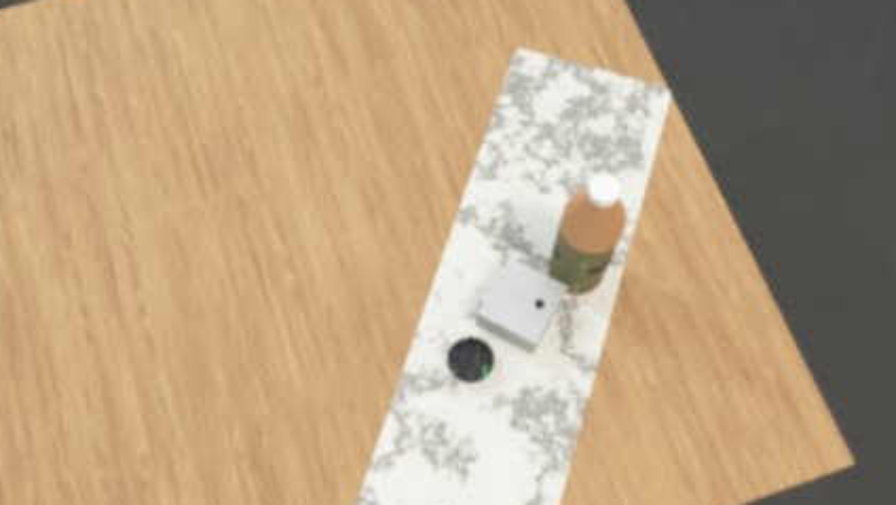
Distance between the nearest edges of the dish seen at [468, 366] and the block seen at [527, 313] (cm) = 1.6
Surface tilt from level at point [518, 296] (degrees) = 0
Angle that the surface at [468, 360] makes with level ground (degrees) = 2
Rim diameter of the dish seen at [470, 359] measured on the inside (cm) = 4.9
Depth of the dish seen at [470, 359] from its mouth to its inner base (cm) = 1.1
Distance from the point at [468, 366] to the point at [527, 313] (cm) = 9.6
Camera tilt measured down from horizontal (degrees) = 66
